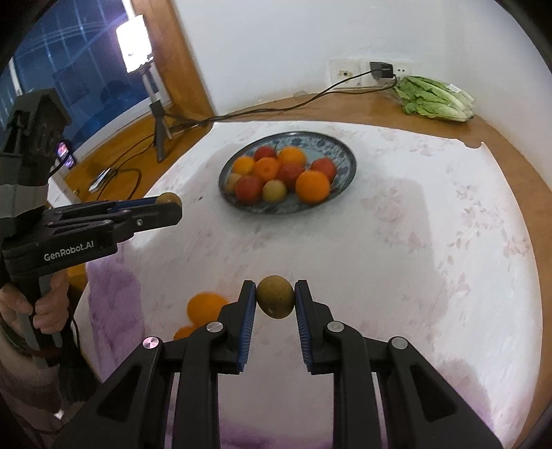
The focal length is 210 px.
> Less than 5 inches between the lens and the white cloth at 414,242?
no
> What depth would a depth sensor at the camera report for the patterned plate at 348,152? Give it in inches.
10
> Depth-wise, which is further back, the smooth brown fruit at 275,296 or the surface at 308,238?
surface at 308,238
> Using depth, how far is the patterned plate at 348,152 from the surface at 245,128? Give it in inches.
10
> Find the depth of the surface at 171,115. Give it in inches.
17
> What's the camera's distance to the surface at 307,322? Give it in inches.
3
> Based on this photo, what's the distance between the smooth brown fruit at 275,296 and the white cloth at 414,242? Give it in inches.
6
